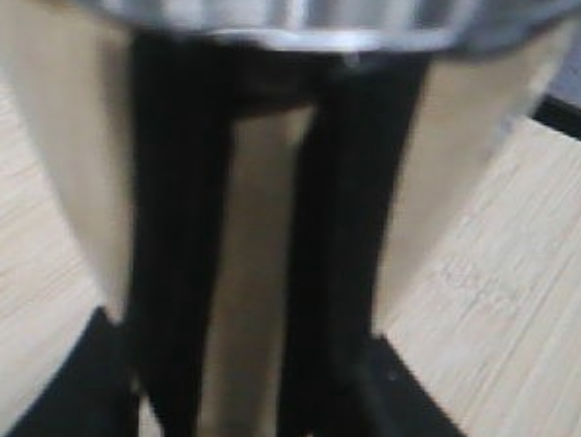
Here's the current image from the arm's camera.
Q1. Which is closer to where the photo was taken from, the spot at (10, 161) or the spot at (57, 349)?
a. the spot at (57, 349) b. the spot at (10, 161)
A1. a

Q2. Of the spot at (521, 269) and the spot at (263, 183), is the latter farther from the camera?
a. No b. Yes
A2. a

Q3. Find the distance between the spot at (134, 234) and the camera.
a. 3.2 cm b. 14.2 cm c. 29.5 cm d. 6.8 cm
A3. d

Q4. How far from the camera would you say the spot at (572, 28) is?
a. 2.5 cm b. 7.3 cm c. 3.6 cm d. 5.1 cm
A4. b

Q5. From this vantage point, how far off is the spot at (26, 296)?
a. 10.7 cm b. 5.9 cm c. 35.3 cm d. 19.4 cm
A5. d

